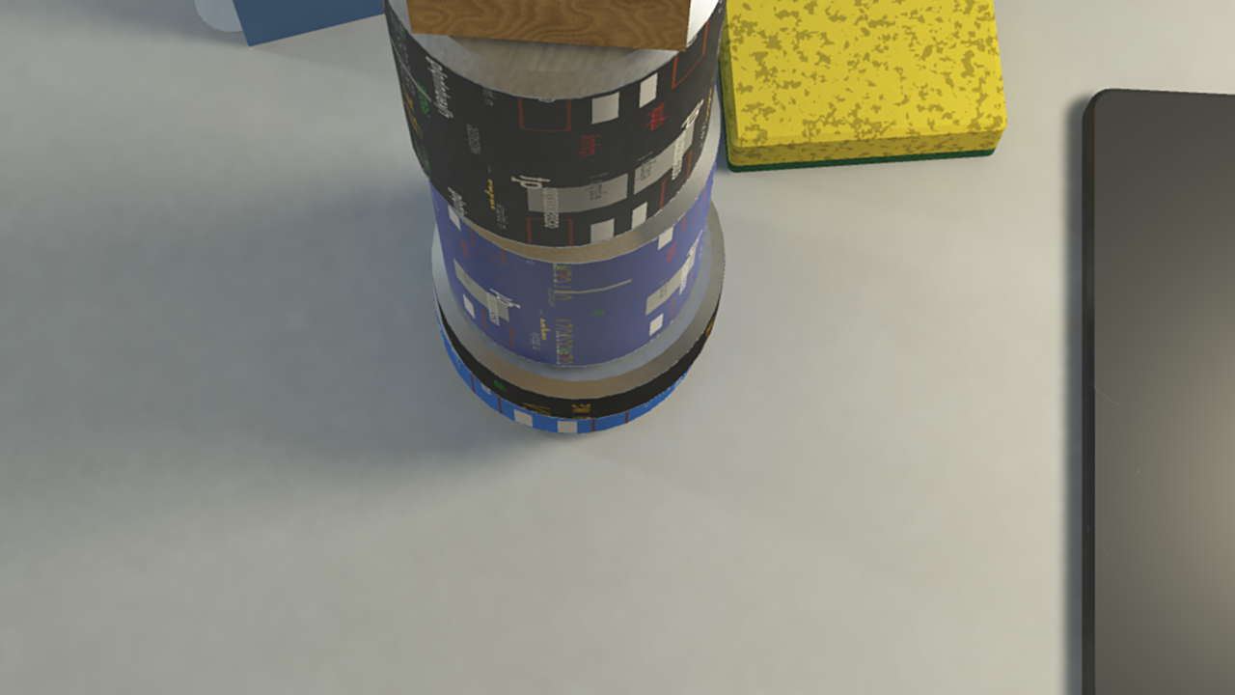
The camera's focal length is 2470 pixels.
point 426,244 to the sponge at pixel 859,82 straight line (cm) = 14.5
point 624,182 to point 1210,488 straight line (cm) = 28.0
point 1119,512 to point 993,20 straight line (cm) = 15.9
